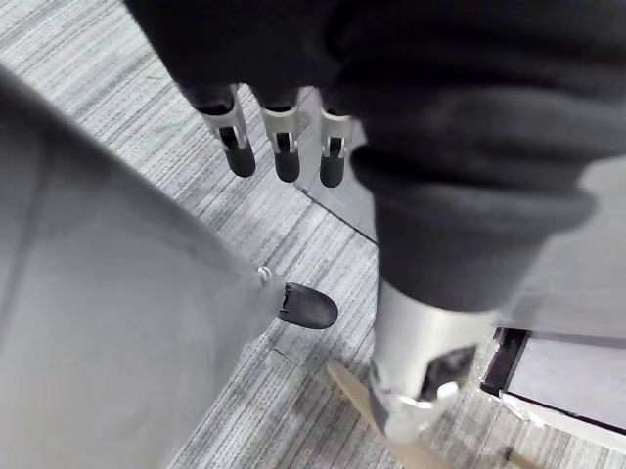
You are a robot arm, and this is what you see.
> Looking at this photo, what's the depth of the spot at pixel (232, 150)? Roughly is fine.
15 cm
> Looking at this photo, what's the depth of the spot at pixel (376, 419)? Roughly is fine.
16 cm
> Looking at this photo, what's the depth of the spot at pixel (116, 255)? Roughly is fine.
9 cm
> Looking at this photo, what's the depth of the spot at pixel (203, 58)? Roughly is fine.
6 cm
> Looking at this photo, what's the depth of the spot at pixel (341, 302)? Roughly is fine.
55 cm
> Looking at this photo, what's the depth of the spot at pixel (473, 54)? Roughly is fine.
4 cm
